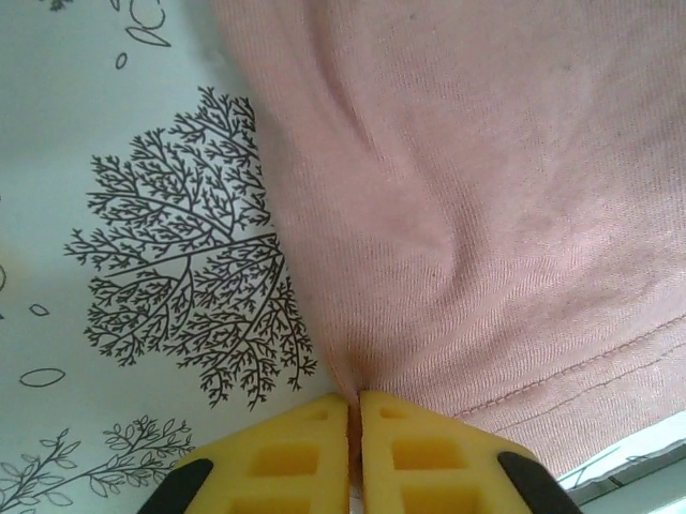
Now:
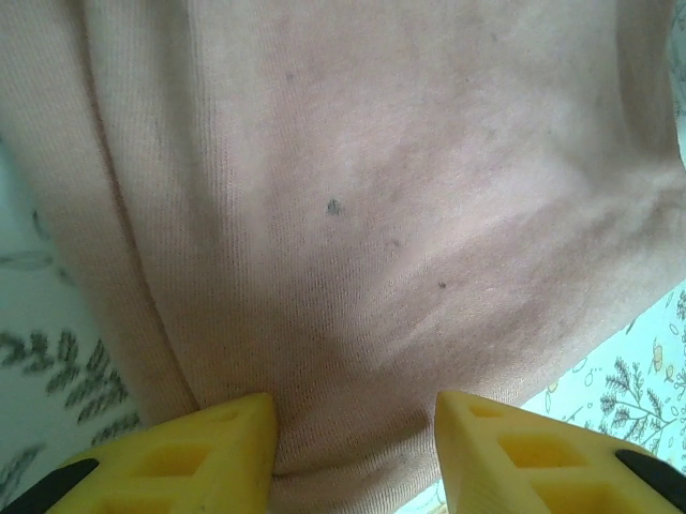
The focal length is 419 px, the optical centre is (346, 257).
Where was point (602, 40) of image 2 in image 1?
out of view
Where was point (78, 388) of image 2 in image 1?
moved
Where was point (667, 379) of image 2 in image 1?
out of view
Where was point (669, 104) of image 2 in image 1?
out of view
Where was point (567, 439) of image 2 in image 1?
on the gripper
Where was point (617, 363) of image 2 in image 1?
out of view
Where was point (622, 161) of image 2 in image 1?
out of view
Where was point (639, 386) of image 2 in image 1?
out of view
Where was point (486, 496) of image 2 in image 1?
on the gripper
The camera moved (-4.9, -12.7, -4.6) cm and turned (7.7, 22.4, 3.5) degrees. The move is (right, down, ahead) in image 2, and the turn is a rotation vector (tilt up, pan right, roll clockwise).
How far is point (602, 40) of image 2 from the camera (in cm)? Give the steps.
Match in image 1: out of view, so can't triangulate
Depth ≈ 16.6 cm
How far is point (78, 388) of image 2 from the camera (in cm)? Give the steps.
Match in image 1: it moved, so can't triangulate
Depth ≈ 7.9 cm
